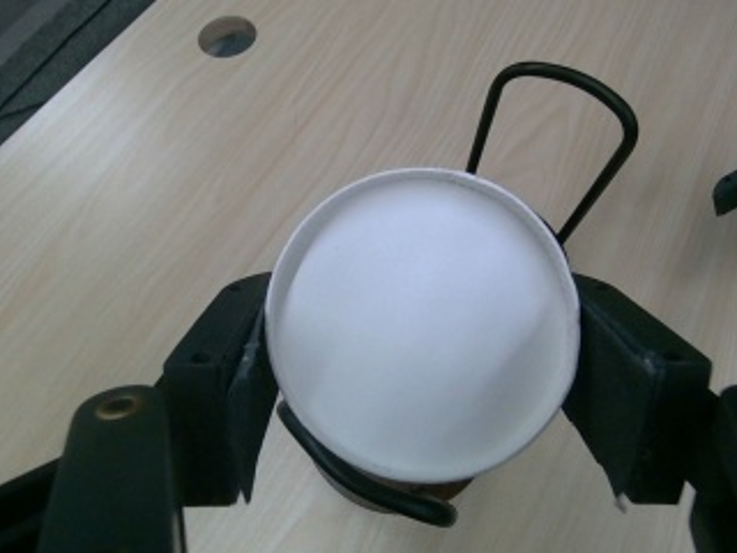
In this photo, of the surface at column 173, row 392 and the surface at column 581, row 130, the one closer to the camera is the surface at column 173, row 392.
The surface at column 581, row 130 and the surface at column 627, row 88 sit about 2.2 inches from each other.
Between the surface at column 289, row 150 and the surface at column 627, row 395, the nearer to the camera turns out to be the surface at column 627, row 395.
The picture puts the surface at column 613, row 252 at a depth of 12.7 inches.
